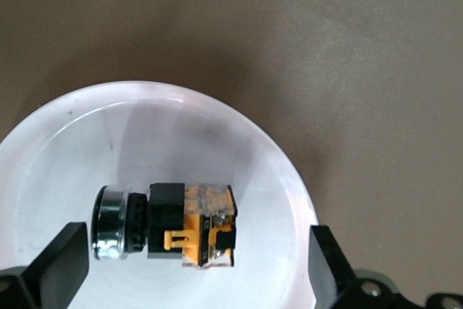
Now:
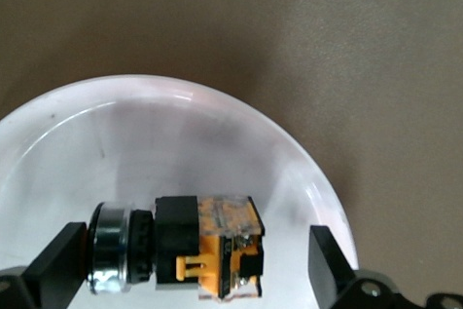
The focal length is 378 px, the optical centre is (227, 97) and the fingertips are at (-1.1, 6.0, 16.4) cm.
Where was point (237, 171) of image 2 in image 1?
[221, 161]
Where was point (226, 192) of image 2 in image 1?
[210, 181]
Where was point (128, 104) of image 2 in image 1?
[133, 105]
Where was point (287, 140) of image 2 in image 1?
[264, 137]
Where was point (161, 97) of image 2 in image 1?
[160, 99]
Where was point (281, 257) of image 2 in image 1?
[253, 235]
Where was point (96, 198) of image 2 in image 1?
[103, 182]
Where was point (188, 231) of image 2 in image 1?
[175, 211]
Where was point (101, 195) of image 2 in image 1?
[109, 179]
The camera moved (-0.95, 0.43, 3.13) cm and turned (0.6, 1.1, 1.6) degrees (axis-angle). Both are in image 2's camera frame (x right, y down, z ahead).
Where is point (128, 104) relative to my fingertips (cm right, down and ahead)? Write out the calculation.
Same point in image 1: (133, 105)
Lens distortion: small
With the camera's turn undone = (133, 105) rotated by (-0.6, -1.1, -1.6) degrees = (126, 112)
Disparity in y = 112 - 104 = 8 px, too small to triangulate
Depth ≈ 16.4 cm
Right of the camera = (x - centre x) * depth / focal length = (128 - 227) * 16.4 / 378 = -4.3 cm
Down from the camera = (y - centre y) * depth / focal length = (104 - 97) * 16.4 / 378 = 0.3 cm
Offset = (right, down, depth) - fingertips = (-4.3, 0.3, 16.4) - (-1.1, 6.0, 16.4) = (-3.2, -5.7, 0.0) cm
Between the fingers? no
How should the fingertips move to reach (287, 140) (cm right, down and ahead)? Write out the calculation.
Same point in image 1: (264, 137)
Lens distortion: small
With the camera's turn undone = (264, 137) rotated by (-0.6, -1.1, -1.6) degrees = (258, 140)
Disparity in x = 258 - 287 = -29 px
Pixels from centre = 258 - 227 = 31 px
Depth = (focal length * move right - pixels from centre * move ahead) / disparity = (378 * (-0.95) - 31 * 3.13) / (-29) = (-359.1 - 97.03) / (-29) = -456.13 / (-29) = 15.7 cm
Right of the camera = (x - centre x) * depth / focal length = (287 - 227) * 15.7 / 378 = 2.5 cm
Down from the camera = (y - centre y) * depth / focal length = (140 - 97) * 15.7 / 378 = 1.8 cm
Offset = (right, down, depth) - fingertips = (2.5, 1.8, 15.7) - (-1.1, 6.0, 16.4) = (3.6, -4.2, -0.7) cm
Between the fingers? no
